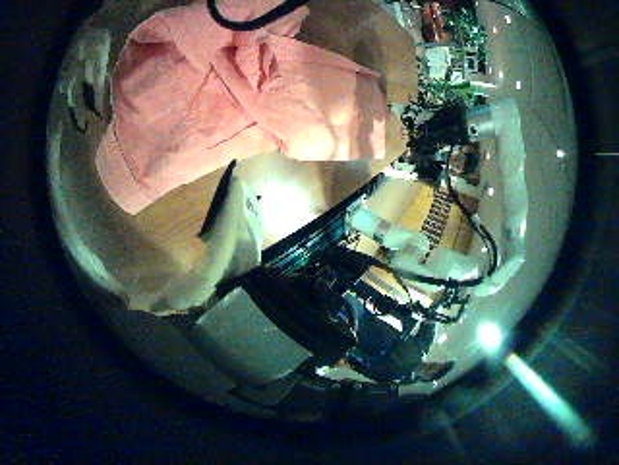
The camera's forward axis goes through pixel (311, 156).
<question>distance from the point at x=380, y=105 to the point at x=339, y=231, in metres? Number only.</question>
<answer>0.490</answer>
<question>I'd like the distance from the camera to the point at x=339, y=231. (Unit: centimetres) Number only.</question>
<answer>54.9</answer>
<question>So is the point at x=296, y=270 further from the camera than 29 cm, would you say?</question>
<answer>Yes</answer>
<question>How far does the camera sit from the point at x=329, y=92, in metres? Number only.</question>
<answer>0.260</answer>
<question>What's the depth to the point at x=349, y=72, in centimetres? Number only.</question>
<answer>28.4</answer>
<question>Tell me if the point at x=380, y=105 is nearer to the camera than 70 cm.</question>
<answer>Yes</answer>
